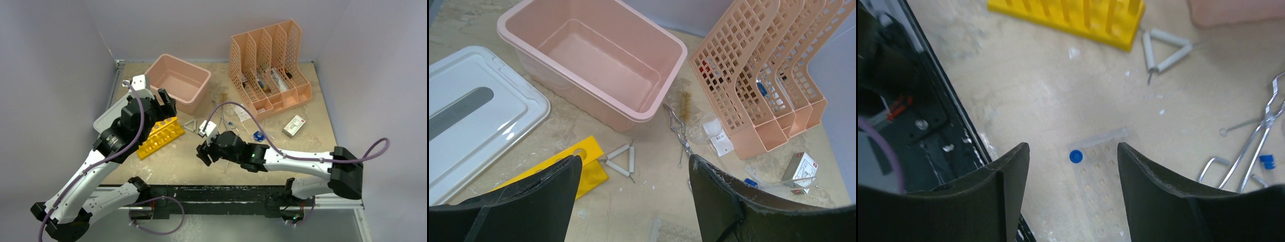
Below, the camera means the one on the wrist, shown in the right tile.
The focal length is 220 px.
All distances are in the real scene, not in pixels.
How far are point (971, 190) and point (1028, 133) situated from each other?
0.24 meters

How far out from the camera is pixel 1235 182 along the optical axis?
0.27m

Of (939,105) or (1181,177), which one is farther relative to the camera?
(939,105)

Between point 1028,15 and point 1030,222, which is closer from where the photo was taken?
point 1030,222

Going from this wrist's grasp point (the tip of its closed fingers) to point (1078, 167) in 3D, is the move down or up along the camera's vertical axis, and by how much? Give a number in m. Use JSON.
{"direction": "down", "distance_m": 0.042}

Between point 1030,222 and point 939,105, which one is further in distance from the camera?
point 939,105

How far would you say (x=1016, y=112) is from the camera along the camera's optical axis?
312mm

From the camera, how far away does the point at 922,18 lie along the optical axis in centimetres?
35.7

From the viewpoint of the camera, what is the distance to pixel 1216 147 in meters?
0.28

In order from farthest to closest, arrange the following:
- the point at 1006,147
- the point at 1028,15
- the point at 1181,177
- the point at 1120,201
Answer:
the point at 1028,15, the point at 1006,147, the point at 1120,201, the point at 1181,177

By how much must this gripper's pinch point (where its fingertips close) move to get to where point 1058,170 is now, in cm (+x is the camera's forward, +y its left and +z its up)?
(14.2, 2.0, -4.5)

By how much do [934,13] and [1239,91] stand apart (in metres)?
0.48

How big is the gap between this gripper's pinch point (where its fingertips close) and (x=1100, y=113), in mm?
159

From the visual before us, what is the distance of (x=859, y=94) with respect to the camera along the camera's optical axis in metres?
0.31

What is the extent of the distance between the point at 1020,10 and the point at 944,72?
15.1cm

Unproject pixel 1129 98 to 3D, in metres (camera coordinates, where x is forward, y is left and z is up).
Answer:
(0.302, -0.074, 0.036)

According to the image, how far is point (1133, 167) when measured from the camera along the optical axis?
10.8cm

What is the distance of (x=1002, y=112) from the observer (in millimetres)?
314

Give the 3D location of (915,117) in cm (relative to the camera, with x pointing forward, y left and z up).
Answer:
(31.1, 23.1, 1.0)

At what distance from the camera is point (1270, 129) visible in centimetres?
27.8

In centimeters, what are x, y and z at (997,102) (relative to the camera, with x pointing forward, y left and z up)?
(31.7, 11.3, 3.3)

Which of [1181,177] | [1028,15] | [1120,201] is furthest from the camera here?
[1028,15]

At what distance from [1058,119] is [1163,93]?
0.15 meters

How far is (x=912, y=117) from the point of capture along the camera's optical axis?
0.31 meters

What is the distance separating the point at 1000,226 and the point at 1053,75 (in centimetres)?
25.4

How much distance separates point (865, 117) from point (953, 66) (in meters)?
0.14

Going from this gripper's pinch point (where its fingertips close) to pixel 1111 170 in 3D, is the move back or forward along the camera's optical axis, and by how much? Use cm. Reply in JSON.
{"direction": "forward", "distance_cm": 13.6}
